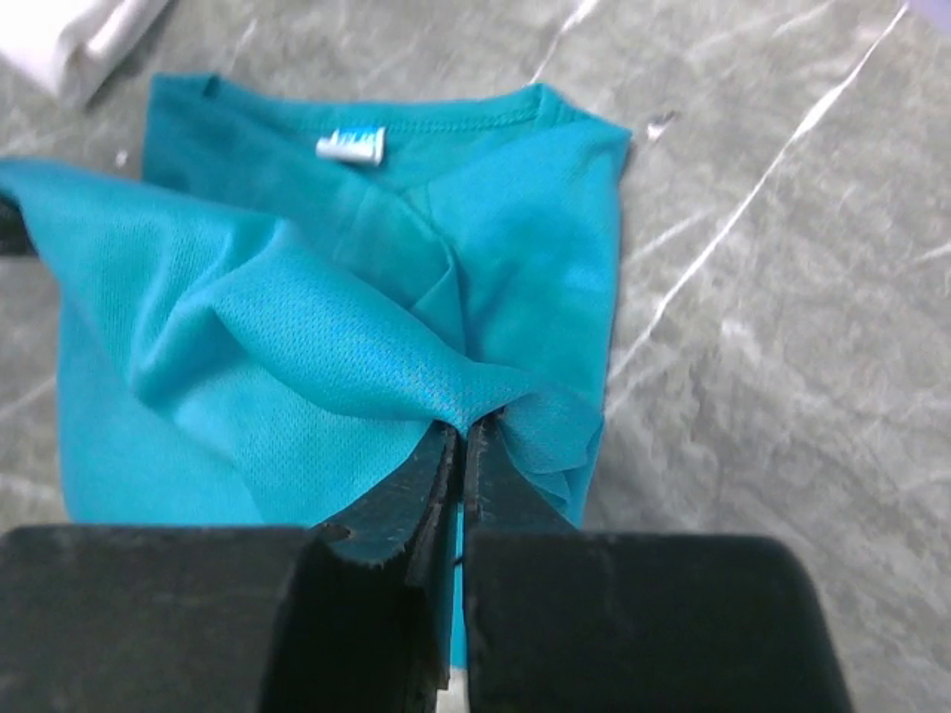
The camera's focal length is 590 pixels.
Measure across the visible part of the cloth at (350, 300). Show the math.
True size ≈ 19.0 cm
Edges: (63, 300), (614, 300)
Apparent size = 614 − 63 = 551 px
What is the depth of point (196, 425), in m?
0.180
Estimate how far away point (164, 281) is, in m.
0.169
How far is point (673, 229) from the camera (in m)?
0.229
